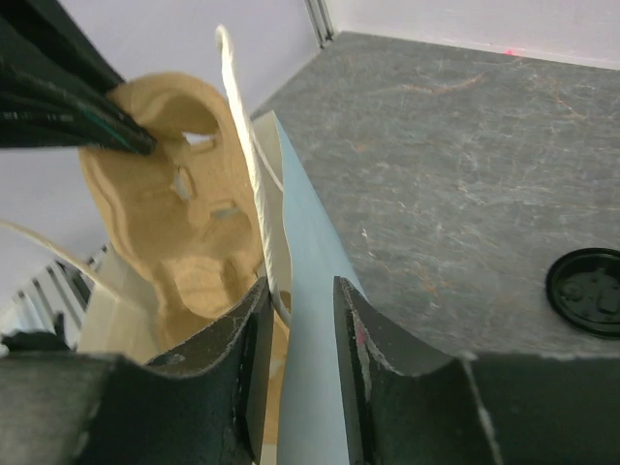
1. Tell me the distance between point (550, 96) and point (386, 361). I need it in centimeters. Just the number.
59.1
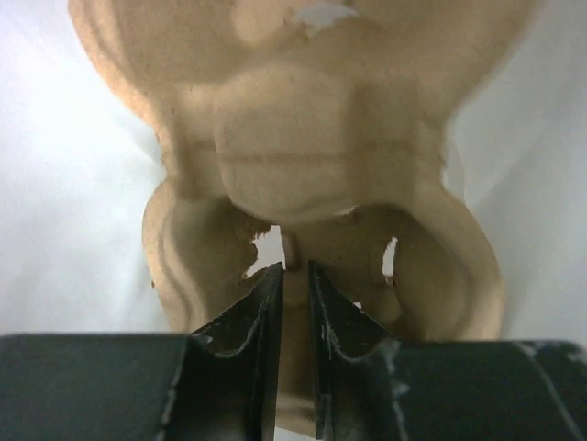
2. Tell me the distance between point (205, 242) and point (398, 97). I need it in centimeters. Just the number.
7.6
